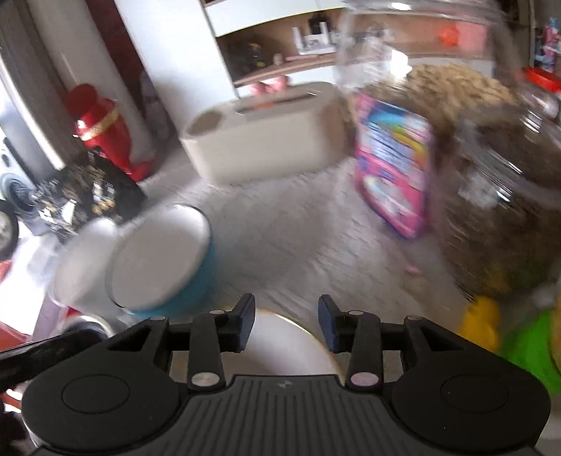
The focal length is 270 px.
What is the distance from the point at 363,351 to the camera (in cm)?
6.7

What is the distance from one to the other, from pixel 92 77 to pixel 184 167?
52.24 inches

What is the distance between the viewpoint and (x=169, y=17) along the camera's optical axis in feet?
3.403

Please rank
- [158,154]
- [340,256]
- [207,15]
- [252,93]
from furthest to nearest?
1. [158,154]
2. [207,15]
3. [252,93]
4. [340,256]

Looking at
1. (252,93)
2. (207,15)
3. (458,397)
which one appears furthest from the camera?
(207,15)

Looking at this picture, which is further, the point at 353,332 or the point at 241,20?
the point at 241,20

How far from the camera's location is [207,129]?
0.419m

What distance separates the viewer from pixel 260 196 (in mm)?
392

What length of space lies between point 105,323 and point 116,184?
27.0cm

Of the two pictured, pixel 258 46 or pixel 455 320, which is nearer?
pixel 455 320

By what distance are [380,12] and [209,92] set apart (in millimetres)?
1423

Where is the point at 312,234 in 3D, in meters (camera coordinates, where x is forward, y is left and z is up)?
(0.318, -0.038, -0.008)

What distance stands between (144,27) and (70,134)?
2.435 feet

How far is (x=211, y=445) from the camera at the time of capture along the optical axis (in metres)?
0.035

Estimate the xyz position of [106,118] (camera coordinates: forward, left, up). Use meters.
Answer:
(1.120, 0.914, 0.580)

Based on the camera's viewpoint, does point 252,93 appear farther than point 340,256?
Yes

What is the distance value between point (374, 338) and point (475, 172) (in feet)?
0.557

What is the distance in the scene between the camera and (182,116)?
1.544 metres

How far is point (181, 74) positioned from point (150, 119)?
508mm

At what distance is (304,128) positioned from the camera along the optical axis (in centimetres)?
33.2

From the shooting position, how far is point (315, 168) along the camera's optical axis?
384mm

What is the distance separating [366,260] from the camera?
0.272 m

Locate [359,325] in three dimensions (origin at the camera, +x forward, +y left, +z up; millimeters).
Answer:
(83, -26, -32)
